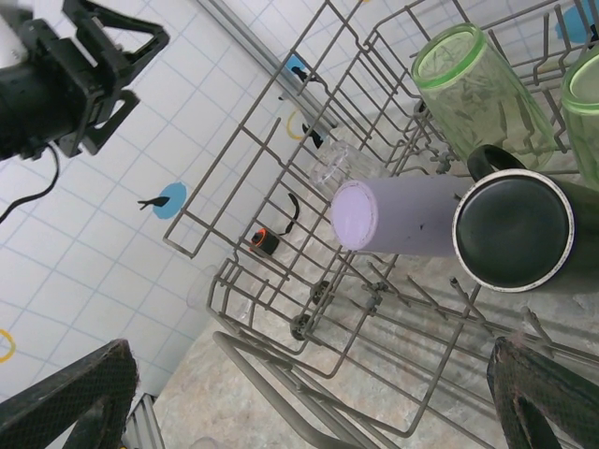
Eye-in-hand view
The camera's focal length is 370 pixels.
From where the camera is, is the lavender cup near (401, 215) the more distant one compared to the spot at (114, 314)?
no
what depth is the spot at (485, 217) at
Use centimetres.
The depth is 24.7 centimetres.
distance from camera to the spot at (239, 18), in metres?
That's 0.759 metres.
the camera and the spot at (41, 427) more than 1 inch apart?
yes
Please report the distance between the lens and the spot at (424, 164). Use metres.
Looks like 0.522 metres.
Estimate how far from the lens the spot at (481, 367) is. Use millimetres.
Close to 315 millimetres.
